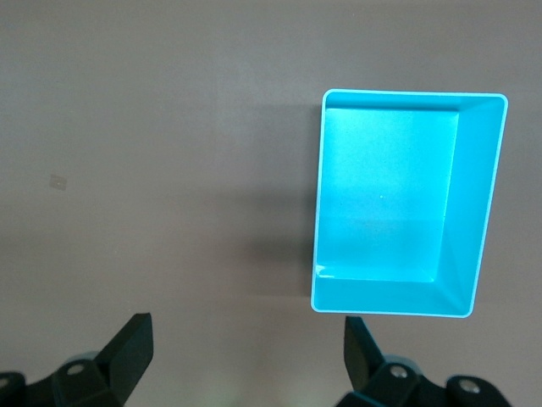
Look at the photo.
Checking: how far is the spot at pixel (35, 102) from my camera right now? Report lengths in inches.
21.4 inches

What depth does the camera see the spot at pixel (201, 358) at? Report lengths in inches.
24.7 inches

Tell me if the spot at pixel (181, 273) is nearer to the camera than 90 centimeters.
Yes

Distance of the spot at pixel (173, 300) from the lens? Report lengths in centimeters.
60.6 centimeters

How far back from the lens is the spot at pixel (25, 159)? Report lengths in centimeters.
56.2 centimeters

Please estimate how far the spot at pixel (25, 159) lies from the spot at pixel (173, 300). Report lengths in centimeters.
35.5 centimeters

